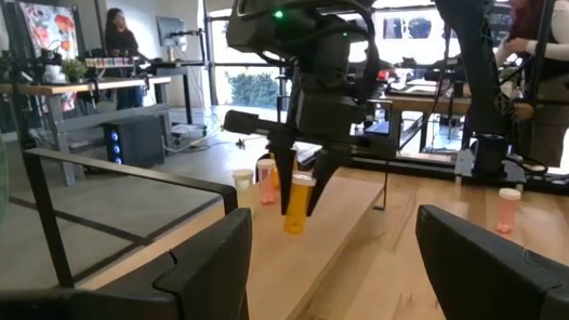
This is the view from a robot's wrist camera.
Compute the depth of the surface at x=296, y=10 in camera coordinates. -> 31.7 cm
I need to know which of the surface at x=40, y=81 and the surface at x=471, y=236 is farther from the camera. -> the surface at x=40, y=81
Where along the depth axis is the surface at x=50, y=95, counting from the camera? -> 265.1 cm
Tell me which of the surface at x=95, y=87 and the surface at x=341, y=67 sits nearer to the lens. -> the surface at x=341, y=67
